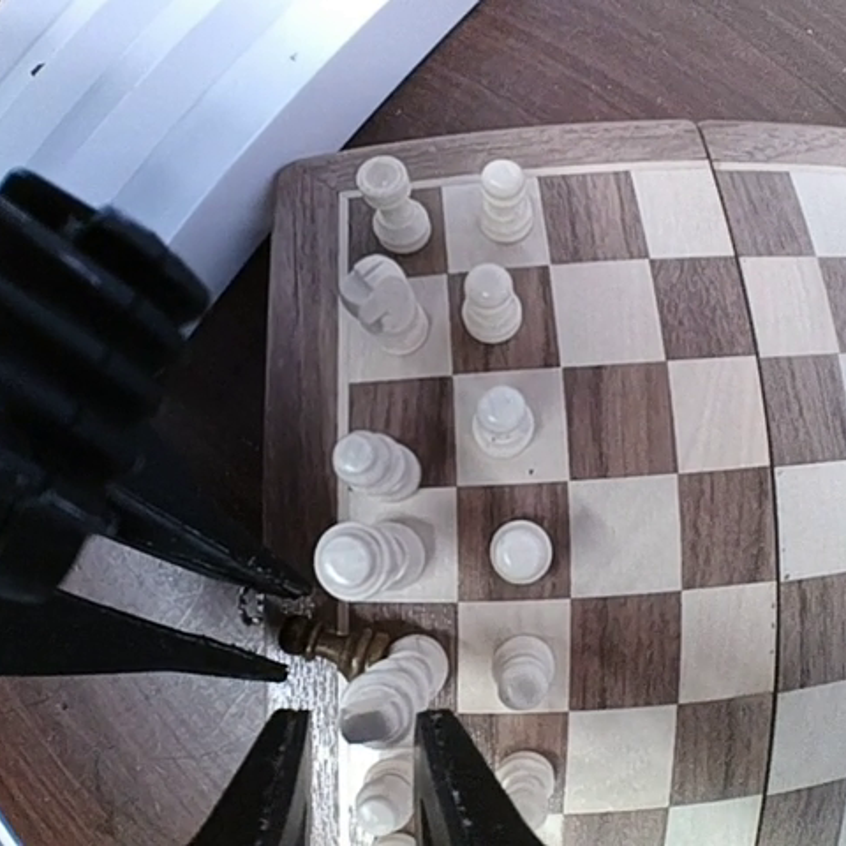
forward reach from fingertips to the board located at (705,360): 0.075 m
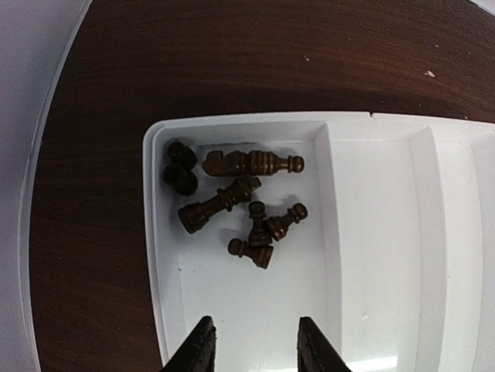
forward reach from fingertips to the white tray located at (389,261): 0.072 m
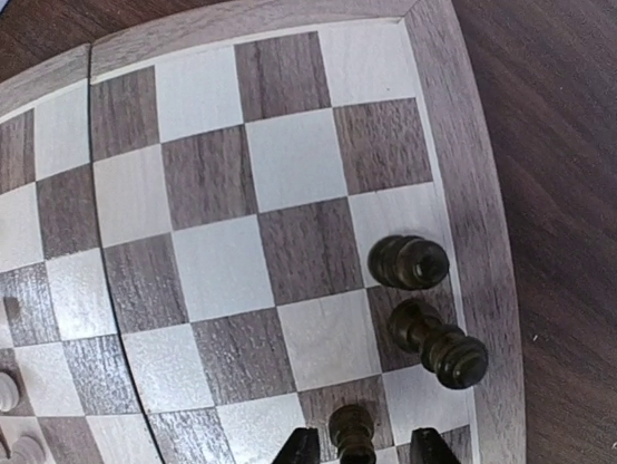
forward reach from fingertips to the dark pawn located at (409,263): 0.015 m
